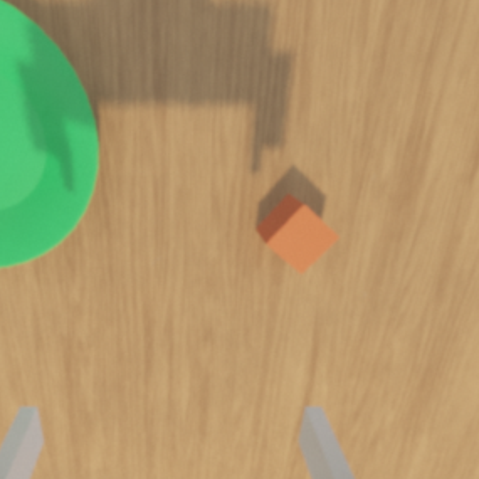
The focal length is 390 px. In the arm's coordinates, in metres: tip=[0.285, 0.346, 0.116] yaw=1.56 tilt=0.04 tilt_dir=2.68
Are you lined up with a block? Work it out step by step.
Block: pixel (296, 234)
Where the gripper would land: (169, 277)
Gap right in the picture ≈ 0.071 m
Gap up in the picture ≈ 0.039 m
Picture right, in the arm's axes = (cos(yaw), sin(yaw)) = (cos(1.56), sin(1.56)) = (0.011, 1.000)
Picture up, in the arm's axes = (-sin(yaw), cos(yaw)) = (-1.000, 0.011)
Move = gap right × picture right + gap up × picture up = 0.071 × (0.011, 1.000) + 0.039 × (-1.000, 0.011) = (-0.038, 0.071) m
Goal = tip + move = (0.285, 0.346) + (-0.038, 0.071) = (0.247, 0.417) m
Length of the move = √((-0.038)² + 0.071²) = 0.081 m
Lined up (within 0.02 m)? 0.081 ≥ 0.02, so no
